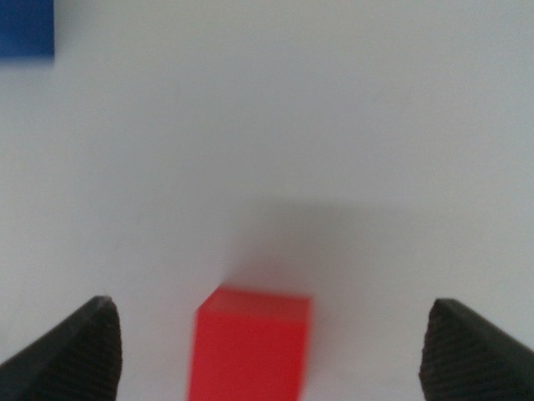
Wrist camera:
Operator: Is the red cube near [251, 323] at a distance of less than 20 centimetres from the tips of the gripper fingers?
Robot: yep
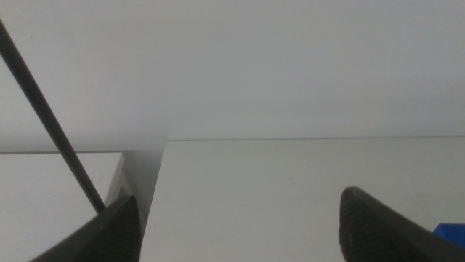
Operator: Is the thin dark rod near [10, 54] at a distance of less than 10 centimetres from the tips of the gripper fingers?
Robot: nope
